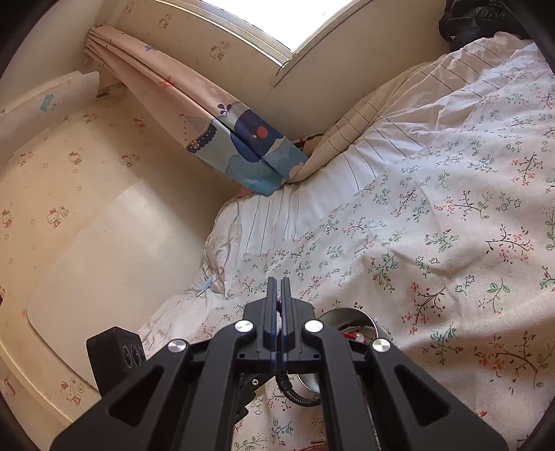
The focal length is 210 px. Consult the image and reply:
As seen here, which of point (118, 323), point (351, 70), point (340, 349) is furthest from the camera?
point (351, 70)

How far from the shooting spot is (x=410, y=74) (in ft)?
1.537

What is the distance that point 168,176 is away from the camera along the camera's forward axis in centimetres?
106.7

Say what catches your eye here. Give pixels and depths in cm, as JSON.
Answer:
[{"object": "tin", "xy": [347, 317], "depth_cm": 22.3}]

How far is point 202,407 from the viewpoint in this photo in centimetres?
4.1

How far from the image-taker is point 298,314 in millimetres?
94

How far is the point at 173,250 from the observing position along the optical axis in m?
0.905

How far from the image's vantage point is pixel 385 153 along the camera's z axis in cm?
46.6

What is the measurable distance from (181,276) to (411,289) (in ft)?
2.966

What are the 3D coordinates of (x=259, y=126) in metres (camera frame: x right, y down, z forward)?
(-0.087, -0.472, 0.863)

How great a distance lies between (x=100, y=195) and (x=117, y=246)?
28.5cm

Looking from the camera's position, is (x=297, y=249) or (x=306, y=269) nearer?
(x=306, y=269)

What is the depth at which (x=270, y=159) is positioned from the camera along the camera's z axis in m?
0.898

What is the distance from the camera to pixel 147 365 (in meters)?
0.054

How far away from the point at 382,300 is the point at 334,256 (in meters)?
0.156

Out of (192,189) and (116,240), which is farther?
(192,189)

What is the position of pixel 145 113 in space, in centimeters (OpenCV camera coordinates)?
(-90.0, -80.9, 107.0)
